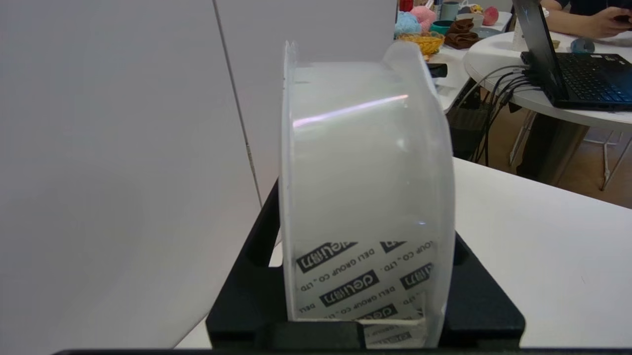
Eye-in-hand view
I need the actual distance from the surface at (593, 120) to the surface at (217, 88), not the on-screen one.
=> 87.8 centimeters
How far is the surface at (131, 82) from where the picture was taken?
=> 27.2 centimeters
Does the gap between the lens and the surface at (142, 156) exceed 12 centimeters?
=> yes
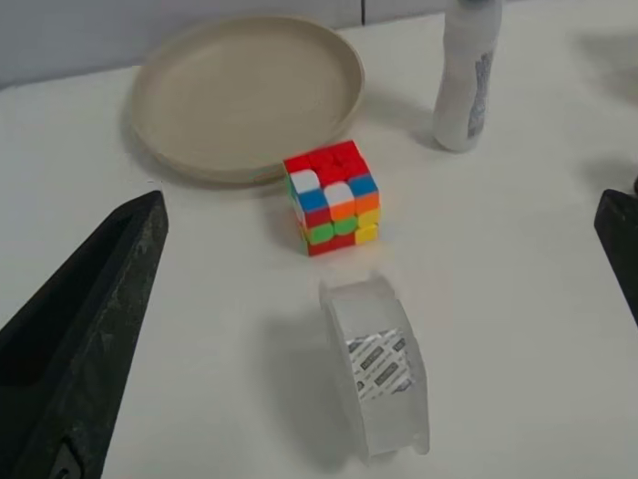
I need the actual distance from the surface at (493, 330) to the spool at (377, 375), not the on-screen one.
=> 14.2 centimeters
How far is the surface at (235, 393) from where the picture was taken?
=> 39.2 centimeters
Does the gap between the lens and the spool at (377, 375) exceed 10 centimeters?
=> yes
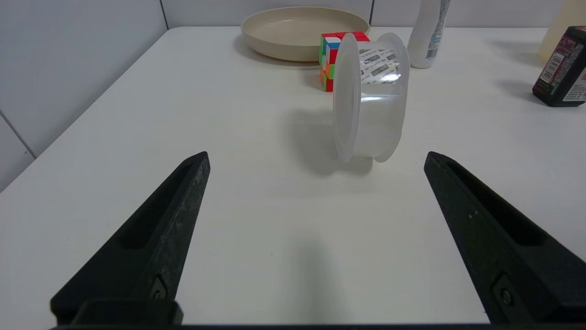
I need the actual distance from the spool at (370, 98) to the surface at (70, 136), not the on-screen one.
=> 31.1 centimeters
How far is the surface at (288, 24) from where the picture was taken?
=> 55.7 centimeters
Does the gap between the lens and the surface at (394, 225) exceed 44 centimeters?
=> no
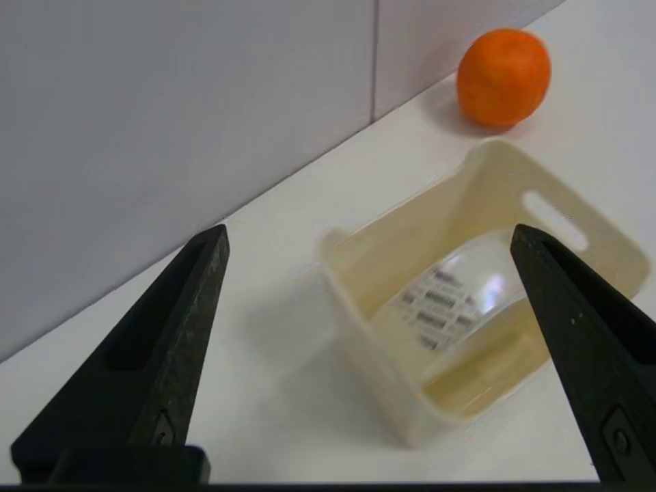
I need the actual distance from the surface at (326, 120) to the surface at (280, 425), not the on-screen one.
=> 24.0 centimeters
How far is the box at (587, 226) from where the picture was taken?
=> 21.4 centimeters
Does the gap between the lens and the surface at (326, 120) exceed 15 centimeters?
=> yes
